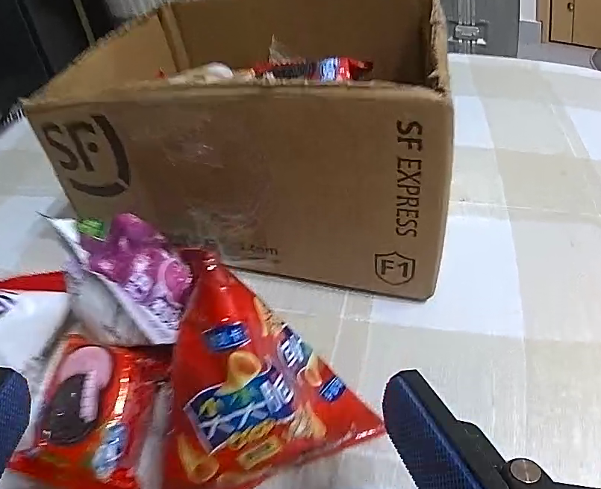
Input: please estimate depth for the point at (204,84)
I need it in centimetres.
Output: Estimated at 18.2 cm.
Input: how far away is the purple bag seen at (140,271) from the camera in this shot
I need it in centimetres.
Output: 18.7 cm or so.
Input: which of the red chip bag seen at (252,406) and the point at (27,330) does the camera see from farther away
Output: Farther: the point at (27,330)
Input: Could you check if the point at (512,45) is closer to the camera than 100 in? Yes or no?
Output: Yes.
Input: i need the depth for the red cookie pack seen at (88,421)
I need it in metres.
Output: Looks like 0.165 m.
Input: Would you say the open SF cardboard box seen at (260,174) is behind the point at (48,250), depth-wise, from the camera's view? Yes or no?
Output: No.
